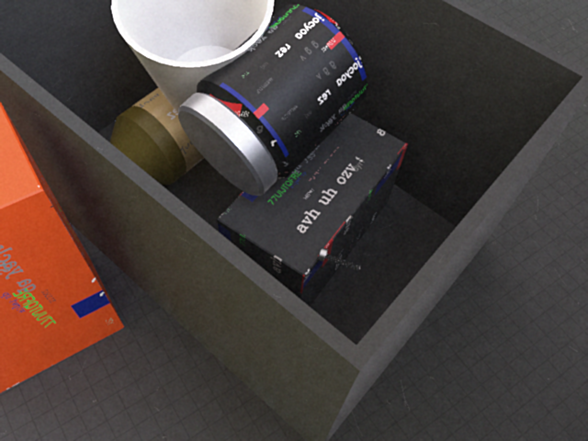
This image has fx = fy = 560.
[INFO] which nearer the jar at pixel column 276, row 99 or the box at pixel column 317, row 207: jar
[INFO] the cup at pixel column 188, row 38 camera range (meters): 0.392
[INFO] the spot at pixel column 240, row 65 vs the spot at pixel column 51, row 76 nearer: spot at pixel column 240, row 65
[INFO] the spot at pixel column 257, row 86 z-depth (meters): 0.296
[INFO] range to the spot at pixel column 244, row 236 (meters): 0.332
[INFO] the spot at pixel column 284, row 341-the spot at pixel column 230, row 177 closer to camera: spot at pixel column 284, row 341
